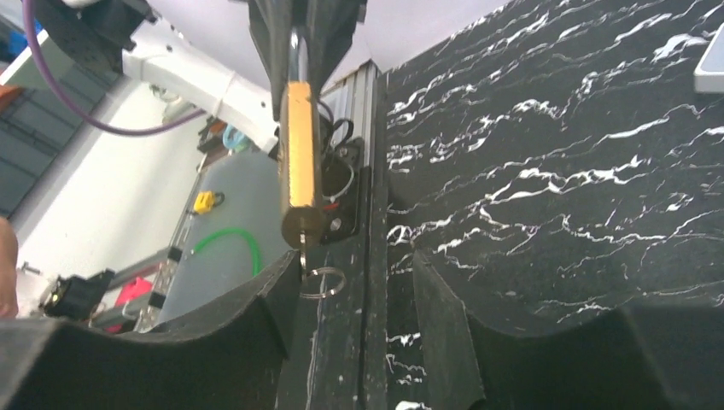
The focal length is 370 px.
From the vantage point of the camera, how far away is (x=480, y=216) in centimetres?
41.3

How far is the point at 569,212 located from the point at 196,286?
0.643 m

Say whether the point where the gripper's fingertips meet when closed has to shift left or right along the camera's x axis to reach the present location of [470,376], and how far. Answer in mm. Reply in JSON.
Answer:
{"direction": "right", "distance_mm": 23}

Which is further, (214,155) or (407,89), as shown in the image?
(214,155)

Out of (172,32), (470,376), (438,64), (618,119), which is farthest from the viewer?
(438,64)

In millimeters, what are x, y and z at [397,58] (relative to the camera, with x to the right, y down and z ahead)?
(70, -304, 748)

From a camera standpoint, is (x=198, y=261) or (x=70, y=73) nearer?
(x=198, y=261)

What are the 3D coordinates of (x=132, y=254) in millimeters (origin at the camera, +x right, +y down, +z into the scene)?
(-1184, 238, 1891)

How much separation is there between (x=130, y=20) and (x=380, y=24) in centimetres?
43.2

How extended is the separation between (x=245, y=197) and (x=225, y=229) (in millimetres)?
77

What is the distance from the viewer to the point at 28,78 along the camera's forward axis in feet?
2.537

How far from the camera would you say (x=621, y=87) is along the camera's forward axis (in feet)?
1.284

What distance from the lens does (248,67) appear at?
76.0 cm

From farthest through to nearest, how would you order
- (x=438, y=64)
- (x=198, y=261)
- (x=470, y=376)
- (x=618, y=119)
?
1. (x=198, y=261)
2. (x=438, y=64)
3. (x=618, y=119)
4. (x=470, y=376)

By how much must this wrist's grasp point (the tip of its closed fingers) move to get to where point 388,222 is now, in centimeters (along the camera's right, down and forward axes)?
(3.6, -0.1, 34.4)

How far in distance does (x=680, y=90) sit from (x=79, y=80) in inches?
109.71

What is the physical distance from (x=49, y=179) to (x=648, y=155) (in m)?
2.466

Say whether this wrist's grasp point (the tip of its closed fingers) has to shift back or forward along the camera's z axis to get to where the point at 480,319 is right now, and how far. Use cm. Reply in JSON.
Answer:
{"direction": "back", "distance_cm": 7.4}

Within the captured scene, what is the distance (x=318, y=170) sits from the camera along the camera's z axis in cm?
13.4

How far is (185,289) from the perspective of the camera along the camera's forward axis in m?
0.729

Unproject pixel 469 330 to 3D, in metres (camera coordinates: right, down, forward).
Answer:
(0.021, 0.024, 0.073)

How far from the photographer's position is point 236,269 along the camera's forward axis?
2.141 ft

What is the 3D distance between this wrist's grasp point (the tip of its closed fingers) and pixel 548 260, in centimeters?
26.2

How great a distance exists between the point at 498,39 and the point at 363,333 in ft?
1.544

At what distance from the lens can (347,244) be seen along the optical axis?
520 mm

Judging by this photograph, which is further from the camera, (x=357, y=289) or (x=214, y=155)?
(x=214, y=155)

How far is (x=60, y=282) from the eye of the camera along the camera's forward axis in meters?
0.878
